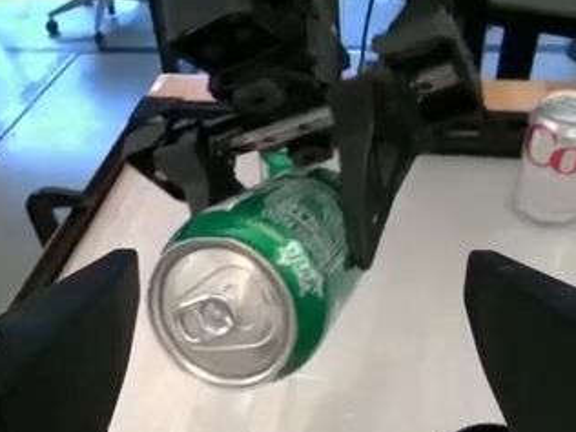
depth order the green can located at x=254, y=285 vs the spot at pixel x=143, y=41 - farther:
The spot at pixel x=143, y=41
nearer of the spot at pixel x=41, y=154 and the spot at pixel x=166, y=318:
The spot at pixel x=166, y=318
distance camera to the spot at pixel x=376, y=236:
24.6 cm
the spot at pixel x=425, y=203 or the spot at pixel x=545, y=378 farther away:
The spot at pixel x=425, y=203
